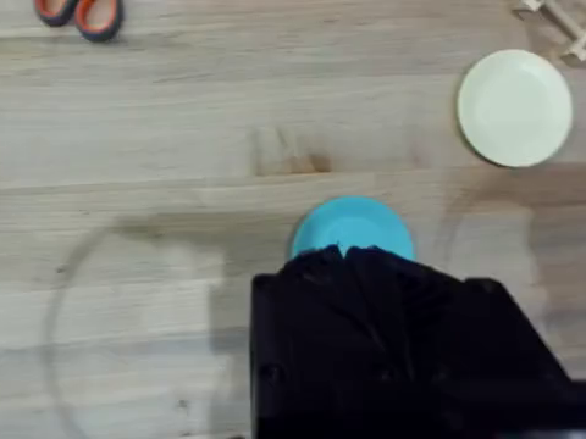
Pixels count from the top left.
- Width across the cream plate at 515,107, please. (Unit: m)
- around 0.114 m
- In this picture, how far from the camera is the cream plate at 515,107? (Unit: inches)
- around 17.0 in
